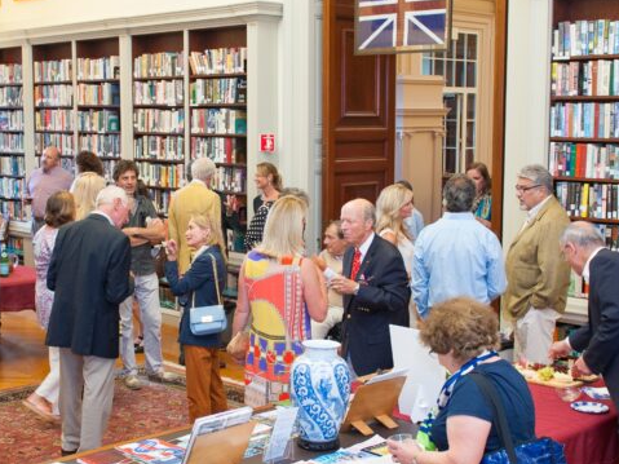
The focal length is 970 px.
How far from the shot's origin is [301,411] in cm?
381

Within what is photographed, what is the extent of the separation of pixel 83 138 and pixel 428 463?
344 inches

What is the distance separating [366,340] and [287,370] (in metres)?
0.49

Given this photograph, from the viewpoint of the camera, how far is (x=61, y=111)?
11.2 meters

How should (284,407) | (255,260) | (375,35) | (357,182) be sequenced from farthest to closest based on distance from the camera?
1. (357,182)
2. (375,35)
3. (255,260)
4. (284,407)

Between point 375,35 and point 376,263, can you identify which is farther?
point 375,35

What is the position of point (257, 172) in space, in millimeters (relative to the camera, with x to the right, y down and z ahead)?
(-409, -471, 7695)

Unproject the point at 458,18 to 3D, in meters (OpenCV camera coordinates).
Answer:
(1.97, -2.83, 12.87)

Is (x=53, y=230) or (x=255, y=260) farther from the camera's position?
(x=53, y=230)

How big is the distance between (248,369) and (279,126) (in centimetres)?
429

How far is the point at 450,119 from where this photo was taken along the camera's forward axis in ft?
44.8

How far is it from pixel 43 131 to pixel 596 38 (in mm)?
7073

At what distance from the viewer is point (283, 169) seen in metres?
9.05

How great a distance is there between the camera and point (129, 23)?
10009 millimetres

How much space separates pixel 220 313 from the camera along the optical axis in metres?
5.37

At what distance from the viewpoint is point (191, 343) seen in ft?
18.1

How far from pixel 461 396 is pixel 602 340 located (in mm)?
1294

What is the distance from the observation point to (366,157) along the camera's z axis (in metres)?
9.30

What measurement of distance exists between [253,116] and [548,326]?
379cm

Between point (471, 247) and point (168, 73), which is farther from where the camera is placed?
point (168, 73)

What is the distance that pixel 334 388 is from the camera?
377cm

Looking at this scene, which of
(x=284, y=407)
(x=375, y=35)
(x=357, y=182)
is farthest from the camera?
(x=357, y=182)

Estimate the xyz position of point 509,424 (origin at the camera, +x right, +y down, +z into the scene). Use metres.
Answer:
(0.61, 0.58, 2.96)
